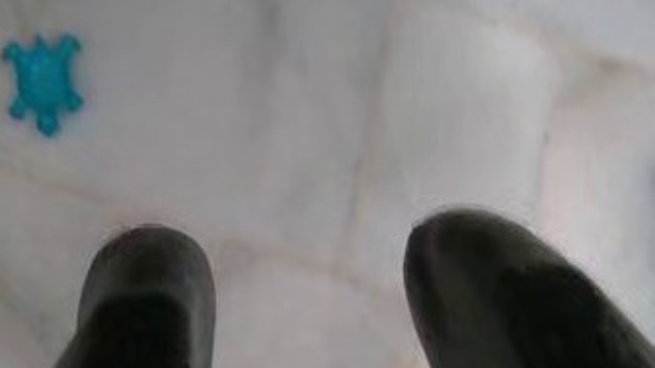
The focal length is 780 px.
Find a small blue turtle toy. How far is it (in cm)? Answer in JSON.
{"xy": [43, 67], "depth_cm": 66.7}
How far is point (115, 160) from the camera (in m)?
0.667
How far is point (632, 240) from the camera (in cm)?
63.6
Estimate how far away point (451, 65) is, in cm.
66.2
